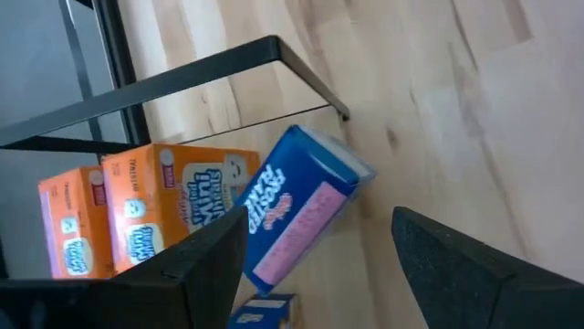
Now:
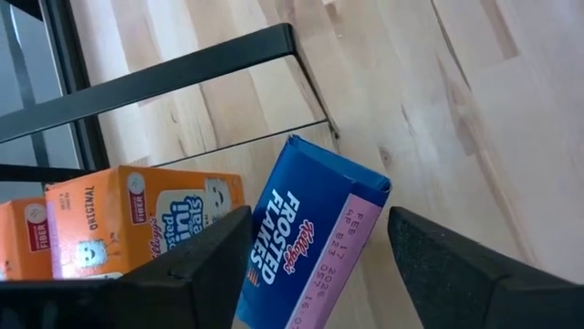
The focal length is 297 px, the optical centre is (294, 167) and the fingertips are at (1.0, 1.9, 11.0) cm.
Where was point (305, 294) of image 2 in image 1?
[275, 247]
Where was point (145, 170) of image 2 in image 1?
[174, 147]
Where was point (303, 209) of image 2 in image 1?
[287, 185]
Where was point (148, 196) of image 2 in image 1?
[176, 167]
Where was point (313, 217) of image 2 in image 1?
[293, 192]
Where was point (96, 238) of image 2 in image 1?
[138, 198]
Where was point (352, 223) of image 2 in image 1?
[320, 203]
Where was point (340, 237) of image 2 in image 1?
[309, 212]
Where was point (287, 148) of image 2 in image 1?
[286, 136]
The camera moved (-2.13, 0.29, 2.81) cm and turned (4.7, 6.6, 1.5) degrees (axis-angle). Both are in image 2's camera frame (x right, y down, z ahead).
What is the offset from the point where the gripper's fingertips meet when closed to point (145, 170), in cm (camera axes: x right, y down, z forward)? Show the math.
Match in image 1: (174, 147)
Lens distortion: small
Without the rotation = (174, 147) rotated by (-4.7, -6.6, -1.5) degrees = (132, 175)
Parallax in x = 132 - 145 = -13 px
Pixels from centre = 132 - 294 = -162 px
Depth = (focal length × move right - pixels from centre × move ahead) / parallax = (297 × (-2.13) - (-162) × 2.81) / (-13) = (-632.61 - (-455.22)) / (-13) = -177.39 / (-13) = 13.6 cm
Right of the camera = (x - centre x) × depth / focal length = (145 - 294) × 13.6 / 297 = -6.8 cm
Down from the camera = (y - centre y) × depth / focal length = (170 - 167) × 13.6 / 297 = 0.1 cm
From the fingertips = (right, down, depth) - fingertips = (-6.8, 0.1, 13.6) - (1.0, 1.9, 11.0) = (-7.8, -1.8, 2.6) cm
Would the fingertips close on that exact spot? no
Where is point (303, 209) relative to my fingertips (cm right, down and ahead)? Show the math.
Match in image 1: (287, 185)
Lens distortion: small
Without the rotation = (287, 185) rotated by (-4.7, -6.6, -1.5) degrees = (253, 211)
Parallax in x = 253 - 303 = -50 px
Pixels from centre = 253 - 294 = -41 px
Depth = (focal length × move right - pixels from centre × move ahead) / parallax = (297 × (-2.13) - (-41) × 2.81) / (-50) = (-632.61 - (-115.21)) / (-50) = -517.4 / (-50) = 10.3 cm
Right of the camera = (x - centre x) × depth / focal length = (303 - 294) × 10.3 / 297 = 0.3 cm
Down from the camera = (y - centre y) × depth / focal length = (209 - 167) × 10.3 / 297 = 1.5 cm
From the fingertips = (right, down, depth) - fingertips = (0.3, 1.5, 10.3) - (1.0, 1.9, 11.0) = (-0.7, -0.4, -0.7) cm
Would the fingertips close on that exact spot? yes
